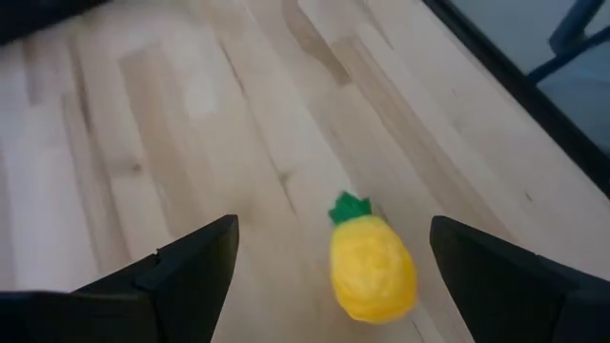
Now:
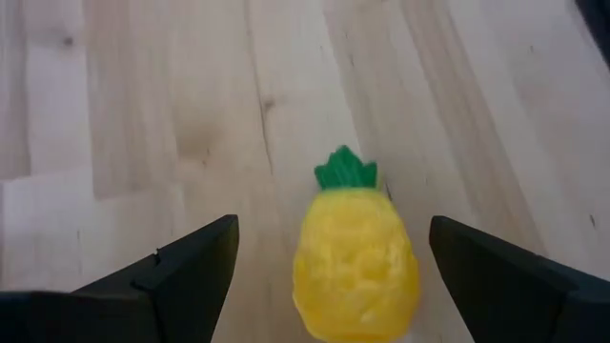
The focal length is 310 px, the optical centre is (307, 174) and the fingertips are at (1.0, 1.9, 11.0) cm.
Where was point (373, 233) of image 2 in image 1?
[376, 242]
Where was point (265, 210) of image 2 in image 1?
[301, 248]
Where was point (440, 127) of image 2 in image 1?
[408, 162]
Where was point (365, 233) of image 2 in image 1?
[371, 244]
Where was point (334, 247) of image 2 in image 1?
[353, 258]
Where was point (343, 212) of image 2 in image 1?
[354, 235]
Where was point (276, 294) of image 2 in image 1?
[323, 307]
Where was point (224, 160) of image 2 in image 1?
[263, 220]
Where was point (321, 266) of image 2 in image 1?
[348, 271]
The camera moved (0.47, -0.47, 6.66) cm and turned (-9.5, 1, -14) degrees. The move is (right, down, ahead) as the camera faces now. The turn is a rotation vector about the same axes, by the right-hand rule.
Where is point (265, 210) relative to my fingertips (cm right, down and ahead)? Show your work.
In image 1: (301, 248)
Lens distortion: small
With the camera's turn undone = (301, 248) rotated by (9.5, -1, 14) degrees = (285, 192)
Parallax in x = 285 − 265 = 20 px
Pixels from centre = 285 − 307 = -22 px
Depth = (focal length × move right − pixels from centre × move ahead) / parallax = (310 × 0.47 − (-22) × 6.66) / 20 = (145.7 − (-146.52)) / 20 = 292.22 / 20 = 14.6 cm
Right of the camera = (x − centre x) × depth / focal length = (265 − 307) × 14.6 / 310 = -2.0 cm
Down from the camera = (y − centre y) × depth / focal length = (210 − 174) × 14.6 / 310 = 1.7 cm
Offset = (right, down, depth) − fingertips = (-2.0, 1.7, 14.6) − (1.0, 1.9, 11.0) = (-3.0, -0.2, 3.6) cm
Between the fingers? no
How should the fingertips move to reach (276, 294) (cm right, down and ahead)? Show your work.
In image 1: (323, 307)
Lens distortion: small
With the camera's turn undone = (323, 307) rotated by (9.5, -1, 14) degrees = (292, 249)
Parallax in y = 249 − 294 = -45 px
Pixels from centre = 249 − 174 = 75 px
Depth = (focal length × move down − pixels from centre × move ahead) / parallax = (310 × (-0.47) − 75 × 6.66) / (-45) = (-145.7 − 499.5) / (-45) = -645.2 / (-45) = 14.3 cm
Right of the camera = (x − centre x) × depth / focal length = (276 − 307) × 14.3 / 310 = -1.4 cm
Down from the camera = (y − centre y) × depth / focal length = (294 − 174) × 14.3 / 310 = 5.5 cm
Offset = (right, down, depth) − fingertips = (-1.4, 5.5, 14.3) − (1.0, 1.9, 11.0) = (-2.4, 3.6, 3.3) cm
Between the fingers? no
